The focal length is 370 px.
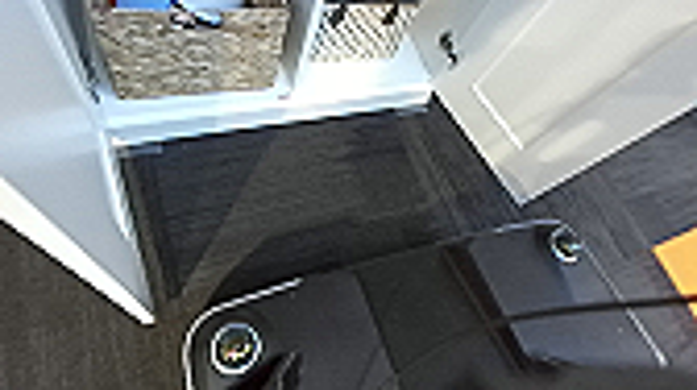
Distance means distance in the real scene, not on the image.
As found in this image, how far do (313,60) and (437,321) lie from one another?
0.675 m

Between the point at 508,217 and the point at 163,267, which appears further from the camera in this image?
the point at 508,217

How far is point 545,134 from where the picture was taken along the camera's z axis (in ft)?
2.731

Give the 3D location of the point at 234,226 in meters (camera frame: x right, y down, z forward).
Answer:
(-0.229, 0.044, 0.780)

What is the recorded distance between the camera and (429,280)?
597 mm

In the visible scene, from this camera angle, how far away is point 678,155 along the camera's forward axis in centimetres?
129.6

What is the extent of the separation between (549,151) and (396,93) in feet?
1.323

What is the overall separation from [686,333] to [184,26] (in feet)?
4.674

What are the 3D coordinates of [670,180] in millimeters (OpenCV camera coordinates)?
(1087, -83, 1229)

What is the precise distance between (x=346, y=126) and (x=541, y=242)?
55.1 cm

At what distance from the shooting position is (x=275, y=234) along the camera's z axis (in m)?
0.802

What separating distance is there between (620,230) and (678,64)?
24.30 inches

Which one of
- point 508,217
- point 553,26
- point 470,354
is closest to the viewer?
point 470,354

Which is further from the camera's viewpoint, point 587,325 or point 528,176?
point 528,176

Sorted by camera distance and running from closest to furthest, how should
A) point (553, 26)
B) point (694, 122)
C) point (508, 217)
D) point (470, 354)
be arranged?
point (470, 354) → point (553, 26) → point (508, 217) → point (694, 122)

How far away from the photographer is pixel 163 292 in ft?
2.255

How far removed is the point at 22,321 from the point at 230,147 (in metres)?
0.482

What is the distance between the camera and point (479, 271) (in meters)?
0.581

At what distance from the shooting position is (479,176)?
105.0cm

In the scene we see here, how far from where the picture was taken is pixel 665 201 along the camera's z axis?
118.2 centimetres

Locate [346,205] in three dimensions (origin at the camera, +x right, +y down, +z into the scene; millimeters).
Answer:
(7, 0, 884)

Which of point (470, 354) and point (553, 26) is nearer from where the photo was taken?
point (470, 354)

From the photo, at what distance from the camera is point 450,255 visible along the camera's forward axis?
24.66 inches
